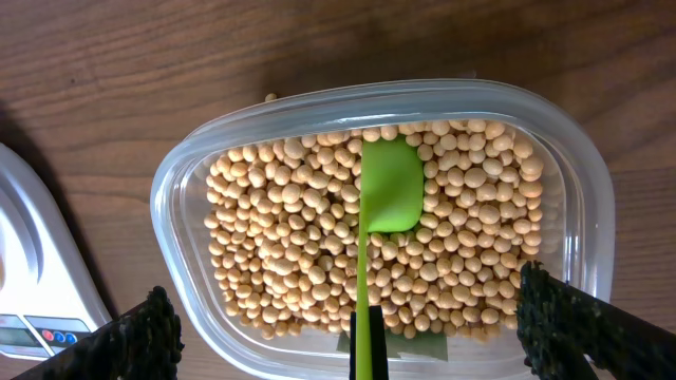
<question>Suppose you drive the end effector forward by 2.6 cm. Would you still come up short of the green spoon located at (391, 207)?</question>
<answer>Yep</answer>
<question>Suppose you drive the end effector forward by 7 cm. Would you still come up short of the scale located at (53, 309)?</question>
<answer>Yep</answer>
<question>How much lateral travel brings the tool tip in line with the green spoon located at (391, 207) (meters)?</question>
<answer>0.022 m to the right</answer>
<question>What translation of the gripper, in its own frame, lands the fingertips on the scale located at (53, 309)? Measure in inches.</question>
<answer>8.9 in to the left; 5.1 in down; 5.2 in forward</answer>
